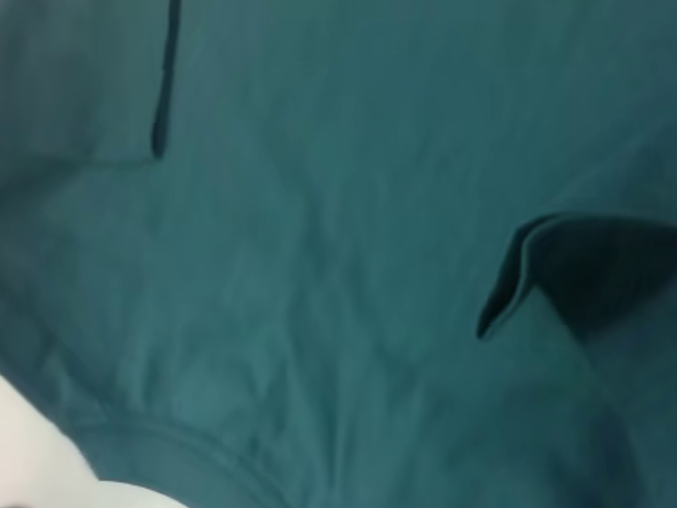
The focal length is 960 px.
- I need to know which is nearer the camera, the spot at pixel (273, 32) or the spot at pixel (7, 39).
- The spot at pixel (273, 32)
- Which is the far one, the spot at pixel (31, 40) or the spot at pixel (129, 152)?
- The spot at pixel (31, 40)
- If I'm looking through this camera, how far away is the spot at pixel (637, 61)?
- Roughly 26cm
- In terms of distance to the camera, which is greater: the spot at pixel (618, 370) or the spot at pixel (126, 163)?
- The spot at pixel (126, 163)
